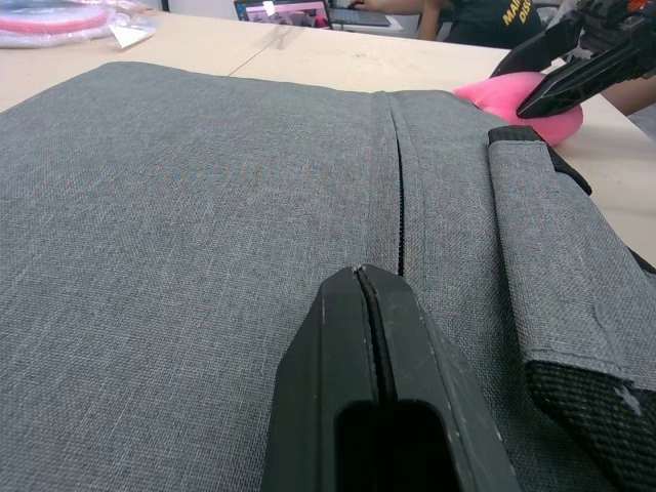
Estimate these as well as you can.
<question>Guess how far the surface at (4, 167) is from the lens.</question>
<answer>Around 13.5 cm.</answer>
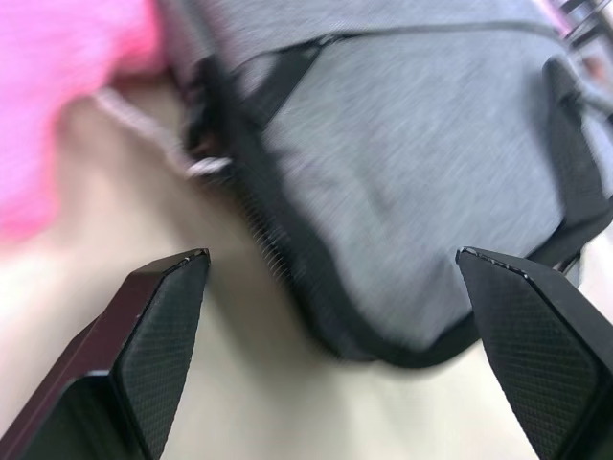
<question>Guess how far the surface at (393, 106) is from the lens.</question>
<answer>Around 11.4 cm.</answer>
